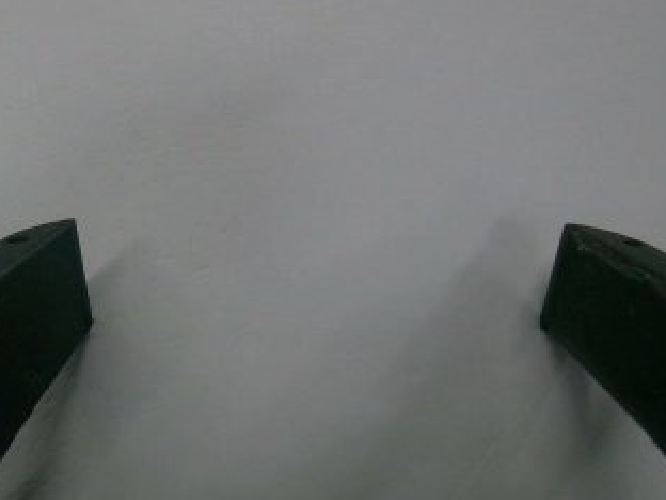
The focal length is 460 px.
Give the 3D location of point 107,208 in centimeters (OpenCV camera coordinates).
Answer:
(-5.1, -0.9, 9.9)

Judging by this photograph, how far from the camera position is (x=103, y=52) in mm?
116

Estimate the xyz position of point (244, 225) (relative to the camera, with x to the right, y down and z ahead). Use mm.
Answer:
(-20, -5, 101)

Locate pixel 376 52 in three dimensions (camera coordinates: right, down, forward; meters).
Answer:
(0.011, -0.053, 0.126)

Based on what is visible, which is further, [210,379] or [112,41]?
[112,41]

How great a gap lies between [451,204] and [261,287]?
0.155 ft

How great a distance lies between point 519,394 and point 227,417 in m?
0.056

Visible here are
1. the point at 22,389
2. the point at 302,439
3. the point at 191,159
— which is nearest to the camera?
the point at 22,389

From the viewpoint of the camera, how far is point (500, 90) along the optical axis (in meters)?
0.125

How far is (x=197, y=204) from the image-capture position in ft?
0.334

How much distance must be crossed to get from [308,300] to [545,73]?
0.297 ft

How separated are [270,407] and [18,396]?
0.139ft

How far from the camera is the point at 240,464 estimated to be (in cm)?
8.2

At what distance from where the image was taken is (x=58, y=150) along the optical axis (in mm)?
103

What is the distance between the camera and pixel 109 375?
8.5cm

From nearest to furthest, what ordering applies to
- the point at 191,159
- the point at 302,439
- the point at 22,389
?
the point at 22,389 < the point at 302,439 < the point at 191,159

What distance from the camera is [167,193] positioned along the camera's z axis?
0.335ft

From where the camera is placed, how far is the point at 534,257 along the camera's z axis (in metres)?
0.105

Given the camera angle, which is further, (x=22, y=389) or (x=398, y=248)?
(x=398, y=248)

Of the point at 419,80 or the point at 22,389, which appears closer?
the point at 22,389

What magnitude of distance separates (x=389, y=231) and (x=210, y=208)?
4.0 cm

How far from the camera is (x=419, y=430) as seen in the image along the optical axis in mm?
88

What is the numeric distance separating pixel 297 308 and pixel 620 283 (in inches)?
2.14
